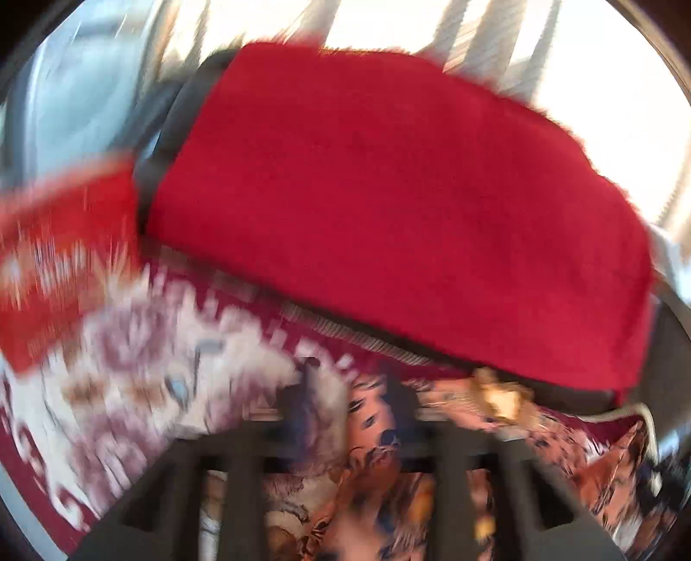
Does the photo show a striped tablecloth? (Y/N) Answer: N.
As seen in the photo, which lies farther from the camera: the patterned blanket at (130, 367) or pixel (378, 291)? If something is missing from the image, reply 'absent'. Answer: pixel (378, 291)
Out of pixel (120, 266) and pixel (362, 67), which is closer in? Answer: pixel (120, 266)
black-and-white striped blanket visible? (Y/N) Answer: N.
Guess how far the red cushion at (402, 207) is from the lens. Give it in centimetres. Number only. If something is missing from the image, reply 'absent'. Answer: 40.1
